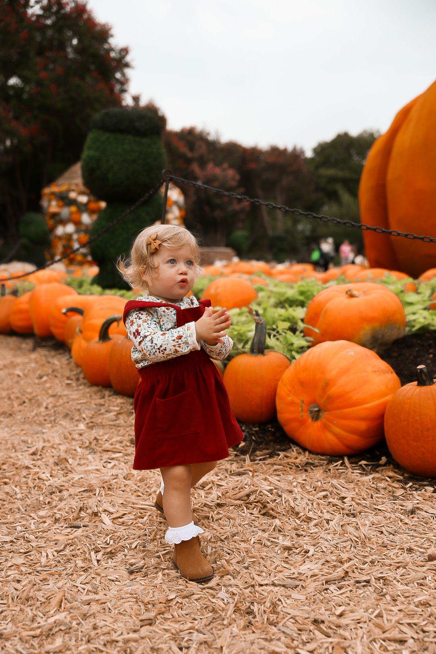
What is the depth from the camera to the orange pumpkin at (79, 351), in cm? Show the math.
Edges: (79, 332), (80, 367)
Actual size across the line of sight ≈ 34.5 cm
Apparent size = √((80 − 79)² + (367 − 332)²) = 35 px
Focal length ≈ 460 px
Distance = focal length × actual size ÷ apparent size = 460 × 34.5 ÷ 35 = 453.4 cm
